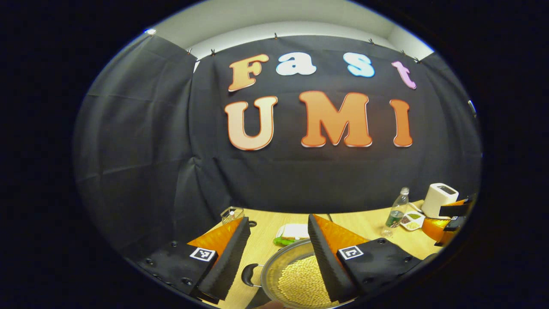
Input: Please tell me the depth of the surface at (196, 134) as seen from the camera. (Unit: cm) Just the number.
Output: 70
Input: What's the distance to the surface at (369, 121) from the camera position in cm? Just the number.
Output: 49
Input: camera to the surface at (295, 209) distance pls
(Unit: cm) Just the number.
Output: 64
